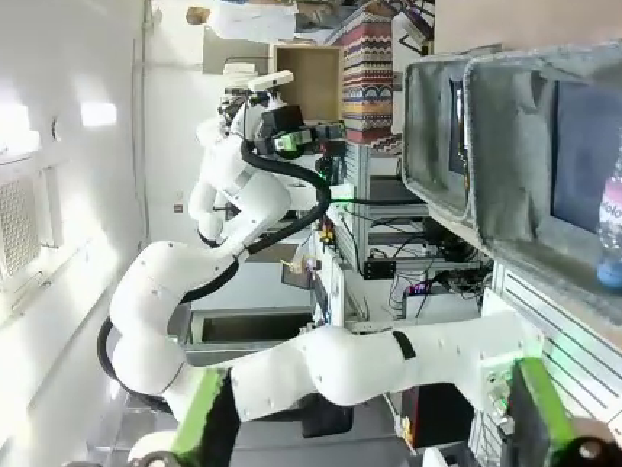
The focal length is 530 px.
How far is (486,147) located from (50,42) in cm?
342.2

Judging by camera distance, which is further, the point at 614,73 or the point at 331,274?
the point at 331,274

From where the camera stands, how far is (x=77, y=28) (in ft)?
11.73

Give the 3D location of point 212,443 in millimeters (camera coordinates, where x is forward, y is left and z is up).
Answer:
(131, 27, -56)

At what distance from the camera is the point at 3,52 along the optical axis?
2452 mm

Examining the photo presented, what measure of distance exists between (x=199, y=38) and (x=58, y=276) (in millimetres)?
3456

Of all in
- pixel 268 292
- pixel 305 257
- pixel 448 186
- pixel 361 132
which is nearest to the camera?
pixel 448 186

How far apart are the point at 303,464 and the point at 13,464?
7.465 ft

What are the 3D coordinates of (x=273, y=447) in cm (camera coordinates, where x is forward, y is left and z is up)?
(402.8, 33.6, -175.4)

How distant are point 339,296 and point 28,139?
6.894 feet

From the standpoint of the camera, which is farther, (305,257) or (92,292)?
(92,292)

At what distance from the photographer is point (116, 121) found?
479.8cm

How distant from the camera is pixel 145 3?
5381 millimetres

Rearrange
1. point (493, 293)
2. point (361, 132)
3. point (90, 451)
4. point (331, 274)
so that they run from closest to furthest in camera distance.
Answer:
point (493, 293)
point (361, 132)
point (331, 274)
point (90, 451)

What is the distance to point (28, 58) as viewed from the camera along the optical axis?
2780mm

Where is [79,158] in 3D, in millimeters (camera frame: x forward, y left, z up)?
(3806, 1842, 574)

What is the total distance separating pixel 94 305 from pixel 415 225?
278.5 cm

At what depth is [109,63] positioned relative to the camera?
14.672 feet

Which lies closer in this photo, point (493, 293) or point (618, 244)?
point (618, 244)

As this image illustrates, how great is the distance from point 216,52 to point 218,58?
0.07 metres

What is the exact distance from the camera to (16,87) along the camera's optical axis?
266.4 centimetres

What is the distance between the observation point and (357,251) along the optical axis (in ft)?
7.79

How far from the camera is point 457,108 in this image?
840 mm
